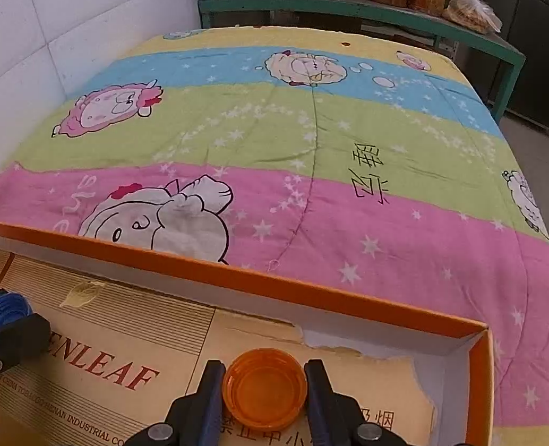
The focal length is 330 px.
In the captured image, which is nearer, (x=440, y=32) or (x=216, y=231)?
(x=216, y=231)

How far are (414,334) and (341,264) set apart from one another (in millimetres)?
55

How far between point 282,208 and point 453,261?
0.333 ft

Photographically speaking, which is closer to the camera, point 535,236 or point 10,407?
point 10,407

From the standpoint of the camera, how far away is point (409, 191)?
19.8cm

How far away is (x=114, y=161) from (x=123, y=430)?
188mm

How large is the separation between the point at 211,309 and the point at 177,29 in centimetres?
68.7

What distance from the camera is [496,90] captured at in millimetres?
1396

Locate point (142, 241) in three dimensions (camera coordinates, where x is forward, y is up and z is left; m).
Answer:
(0.167, -0.008, 0.072)

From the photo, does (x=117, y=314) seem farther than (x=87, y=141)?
No

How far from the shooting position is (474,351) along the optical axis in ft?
0.34

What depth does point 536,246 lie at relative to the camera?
0.574 ft

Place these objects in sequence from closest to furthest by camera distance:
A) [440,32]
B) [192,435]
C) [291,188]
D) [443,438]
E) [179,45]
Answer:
[192,435]
[443,438]
[291,188]
[179,45]
[440,32]

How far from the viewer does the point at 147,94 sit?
29.8 cm

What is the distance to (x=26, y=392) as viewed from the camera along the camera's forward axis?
106 mm

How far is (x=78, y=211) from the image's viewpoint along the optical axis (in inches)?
7.39

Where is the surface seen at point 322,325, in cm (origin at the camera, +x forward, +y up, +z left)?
(12.8, -4.2, -2.0)

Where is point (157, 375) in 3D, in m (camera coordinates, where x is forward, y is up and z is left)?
(0.119, -0.062, 0.049)

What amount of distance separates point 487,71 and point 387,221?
1.98 m

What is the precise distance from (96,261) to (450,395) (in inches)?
6.74

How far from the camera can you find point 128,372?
0.12m

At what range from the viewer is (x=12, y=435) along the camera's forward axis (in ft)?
0.29

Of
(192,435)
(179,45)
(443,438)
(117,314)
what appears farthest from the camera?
(179,45)
